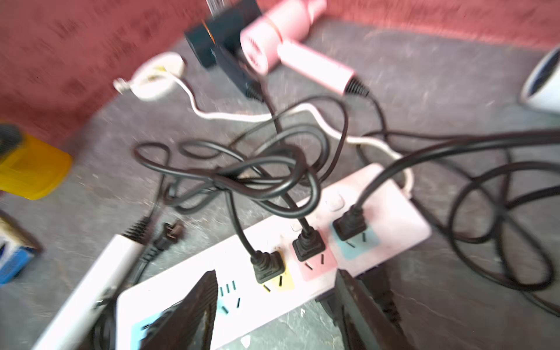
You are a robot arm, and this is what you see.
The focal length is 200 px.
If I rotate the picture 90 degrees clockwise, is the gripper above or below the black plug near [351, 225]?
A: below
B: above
B
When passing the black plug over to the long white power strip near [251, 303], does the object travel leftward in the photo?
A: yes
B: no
A
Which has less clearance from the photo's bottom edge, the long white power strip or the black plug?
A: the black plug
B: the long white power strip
B
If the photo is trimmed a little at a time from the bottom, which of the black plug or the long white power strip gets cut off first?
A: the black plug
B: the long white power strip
B
